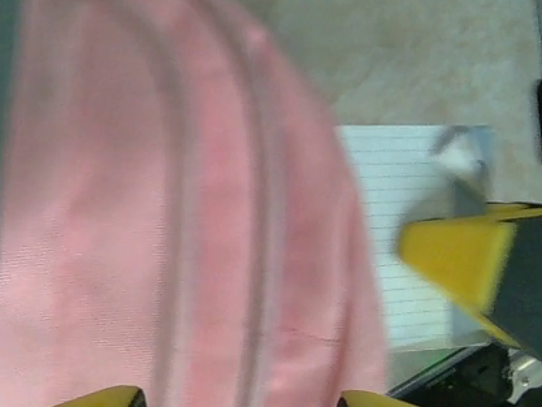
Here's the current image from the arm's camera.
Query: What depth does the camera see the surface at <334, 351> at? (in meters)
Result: approximately 0.176 m
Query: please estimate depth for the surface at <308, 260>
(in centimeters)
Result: approximately 17.3 cm
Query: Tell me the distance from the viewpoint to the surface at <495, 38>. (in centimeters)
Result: approximately 55.2 cm
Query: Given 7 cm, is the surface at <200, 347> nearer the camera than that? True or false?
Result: false
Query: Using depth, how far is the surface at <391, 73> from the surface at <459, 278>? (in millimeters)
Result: approximately 329 mm
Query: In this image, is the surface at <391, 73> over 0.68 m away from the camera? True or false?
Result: false
